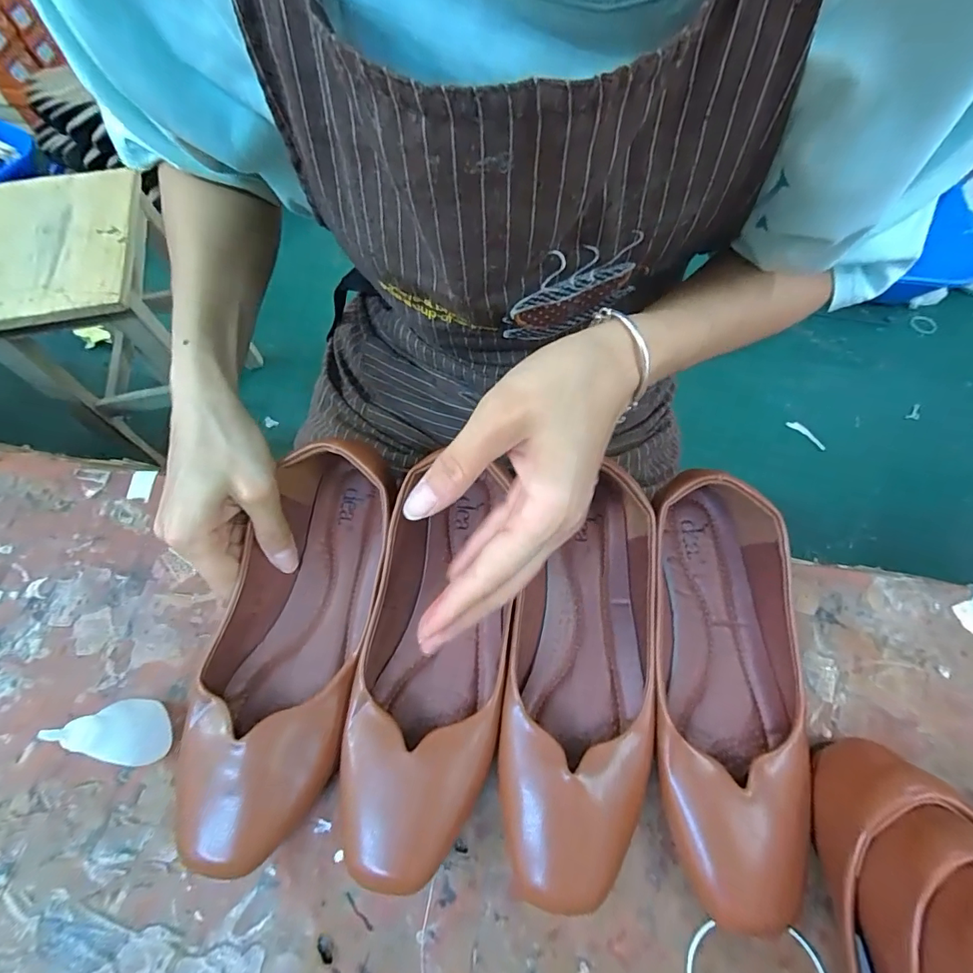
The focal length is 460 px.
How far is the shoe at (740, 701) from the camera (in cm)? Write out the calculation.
Edge pixels: (734, 479), (731, 931)
True span parallel to the image plane ≈ 25.8 cm
Apparent span = sqrt((734 - 731)^2 + (931 - 479)^2) = 452 px
Distance = focal length * true span / apparent span = 460 * 25.8 / 452 = 26.3 cm
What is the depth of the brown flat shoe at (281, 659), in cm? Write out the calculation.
Edge pixels: (337, 440), (226, 877)
True span parallel to the image plane ≈ 25.7 cm
Apparent span = sqrt((337 - 226)^2 + (877 - 440)^2) = 451 px
Distance = focal length * true span / apparent span = 460 * 25.7 / 451 = 26.2 cm
